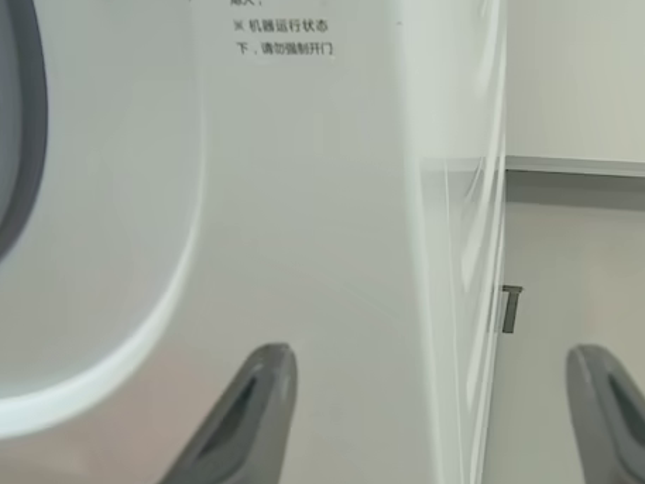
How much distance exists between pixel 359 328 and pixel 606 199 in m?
0.721

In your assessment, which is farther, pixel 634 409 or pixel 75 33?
pixel 75 33

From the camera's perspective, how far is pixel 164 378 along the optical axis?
0.964 feet

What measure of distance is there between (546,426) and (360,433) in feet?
1.170

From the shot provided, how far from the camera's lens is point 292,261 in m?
0.241

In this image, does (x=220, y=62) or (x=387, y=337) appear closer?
(x=220, y=62)

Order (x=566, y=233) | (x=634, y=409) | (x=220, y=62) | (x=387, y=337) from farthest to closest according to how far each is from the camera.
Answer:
(x=566, y=233)
(x=387, y=337)
(x=220, y=62)
(x=634, y=409)

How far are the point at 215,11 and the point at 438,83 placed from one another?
0.071 m

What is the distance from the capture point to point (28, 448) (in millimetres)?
352

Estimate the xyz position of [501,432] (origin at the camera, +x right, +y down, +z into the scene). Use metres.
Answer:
(0.157, 0.168, 0.584)

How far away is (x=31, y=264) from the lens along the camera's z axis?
0.302 m

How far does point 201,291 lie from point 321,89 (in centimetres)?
9.5

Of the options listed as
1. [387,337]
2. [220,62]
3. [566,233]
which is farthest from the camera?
[566,233]

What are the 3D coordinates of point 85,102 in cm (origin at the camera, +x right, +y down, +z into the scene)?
(-7.9, -4.6, 24.7)

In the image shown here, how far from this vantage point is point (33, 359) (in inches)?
13.34

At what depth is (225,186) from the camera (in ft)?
0.750

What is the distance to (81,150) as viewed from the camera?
259 millimetres

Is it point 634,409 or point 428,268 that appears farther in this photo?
point 428,268

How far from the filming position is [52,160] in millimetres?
266

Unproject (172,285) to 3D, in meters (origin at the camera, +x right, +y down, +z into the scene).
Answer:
(-0.055, 0.017, 0.266)

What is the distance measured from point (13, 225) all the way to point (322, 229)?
0.136 metres

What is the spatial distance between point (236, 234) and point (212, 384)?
8.1 centimetres

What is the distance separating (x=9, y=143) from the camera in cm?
26.2
